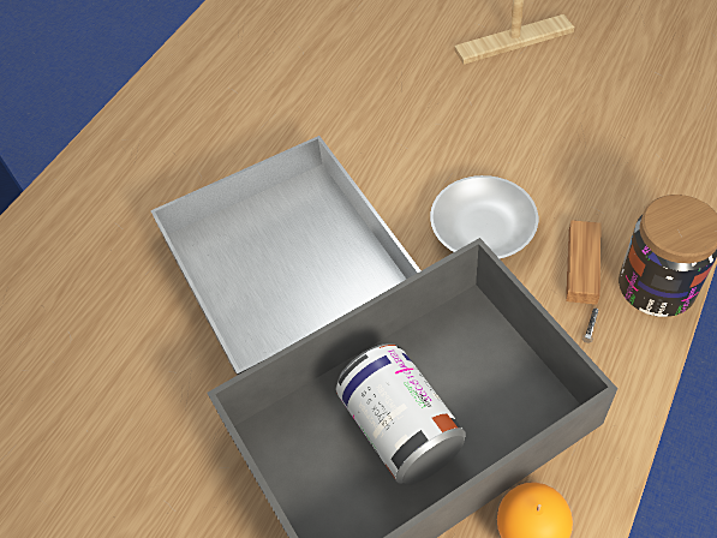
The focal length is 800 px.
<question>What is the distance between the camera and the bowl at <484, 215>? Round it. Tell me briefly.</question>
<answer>89 cm.</answer>
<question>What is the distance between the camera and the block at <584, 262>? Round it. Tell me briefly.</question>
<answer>82 cm.</answer>
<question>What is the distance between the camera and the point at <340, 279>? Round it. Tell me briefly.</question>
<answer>86 cm.</answer>
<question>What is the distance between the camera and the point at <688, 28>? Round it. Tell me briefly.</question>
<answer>105 cm.</answer>
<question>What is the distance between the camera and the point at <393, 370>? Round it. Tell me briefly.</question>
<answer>71 cm.</answer>
